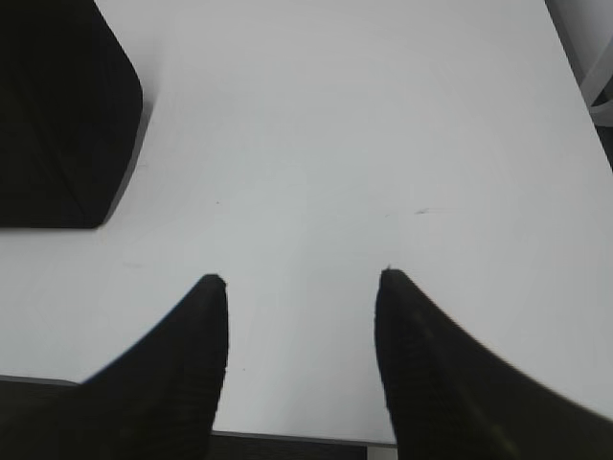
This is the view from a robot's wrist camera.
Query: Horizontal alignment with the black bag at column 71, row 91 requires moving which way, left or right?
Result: left
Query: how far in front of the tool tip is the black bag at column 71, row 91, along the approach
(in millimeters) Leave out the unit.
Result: 235
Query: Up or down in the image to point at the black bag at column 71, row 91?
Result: up
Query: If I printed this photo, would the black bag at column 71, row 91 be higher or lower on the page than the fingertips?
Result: higher
